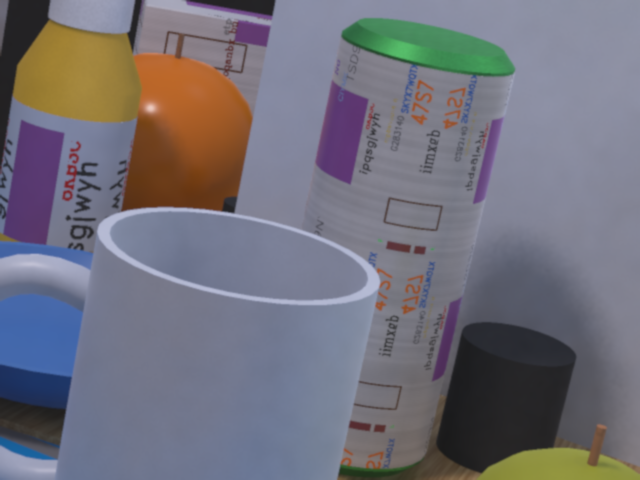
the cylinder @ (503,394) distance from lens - 56.6 centimeters
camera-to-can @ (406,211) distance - 52.3 centimeters
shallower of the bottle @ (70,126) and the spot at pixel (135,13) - the bottle @ (70,126)
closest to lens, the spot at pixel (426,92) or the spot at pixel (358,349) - the spot at pixel (358,349)
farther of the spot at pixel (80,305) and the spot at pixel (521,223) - the spot at pixel (521,223)
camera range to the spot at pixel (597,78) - 59.2 centimeters
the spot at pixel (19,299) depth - 61.8 centimeters
